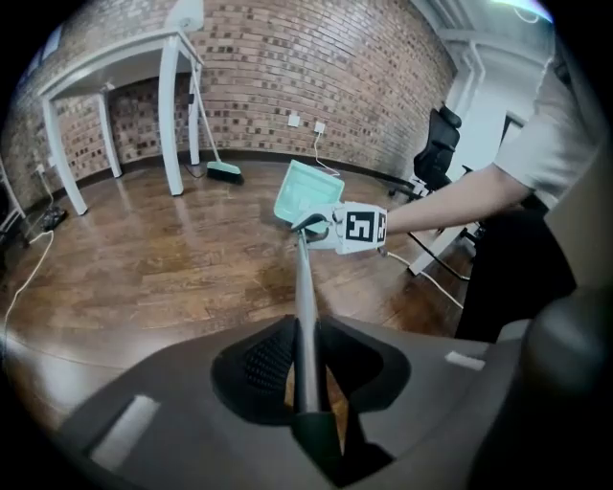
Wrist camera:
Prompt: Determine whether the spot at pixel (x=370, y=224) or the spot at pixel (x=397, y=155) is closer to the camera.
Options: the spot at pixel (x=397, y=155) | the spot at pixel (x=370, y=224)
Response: the spot at pixel (x=370, y=224)

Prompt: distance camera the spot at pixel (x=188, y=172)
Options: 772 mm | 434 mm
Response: 772 mm

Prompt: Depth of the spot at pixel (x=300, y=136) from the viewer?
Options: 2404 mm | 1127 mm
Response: 1127 mm

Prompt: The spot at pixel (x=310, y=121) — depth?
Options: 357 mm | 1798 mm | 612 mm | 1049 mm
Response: 1049 mm

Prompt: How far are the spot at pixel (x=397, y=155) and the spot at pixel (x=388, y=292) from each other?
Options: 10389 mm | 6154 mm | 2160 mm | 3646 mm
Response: 2160 mm

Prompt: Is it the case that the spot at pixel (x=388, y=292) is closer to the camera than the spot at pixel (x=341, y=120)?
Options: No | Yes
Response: Yes

